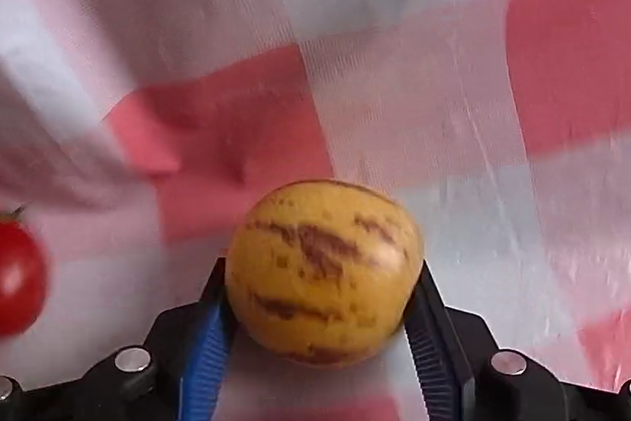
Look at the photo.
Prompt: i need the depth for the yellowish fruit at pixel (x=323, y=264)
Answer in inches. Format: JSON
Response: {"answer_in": 3.6}

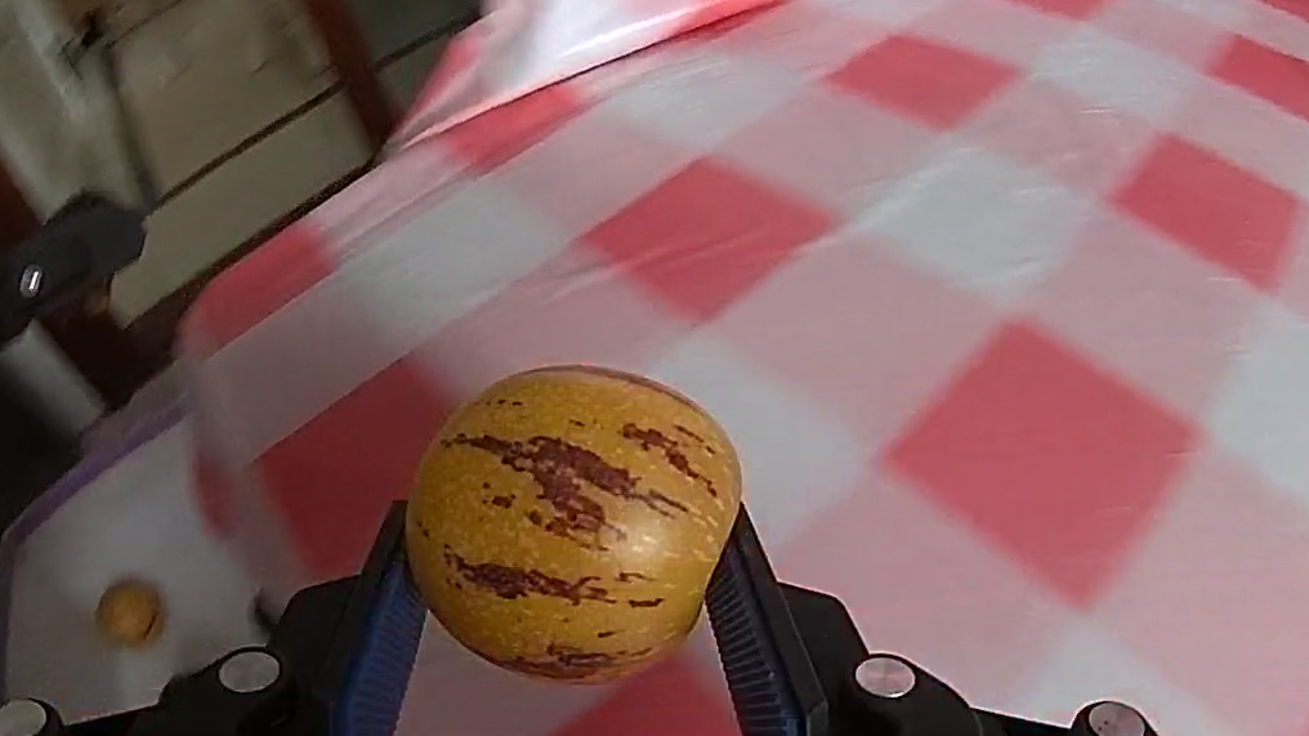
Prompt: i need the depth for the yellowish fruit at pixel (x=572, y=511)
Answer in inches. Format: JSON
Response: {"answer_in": 3.6}

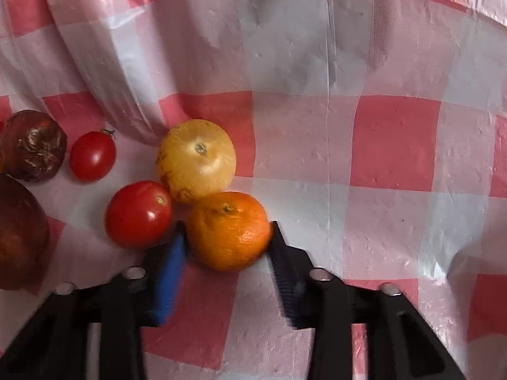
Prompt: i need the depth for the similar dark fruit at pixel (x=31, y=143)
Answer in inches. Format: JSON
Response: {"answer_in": 4.8}

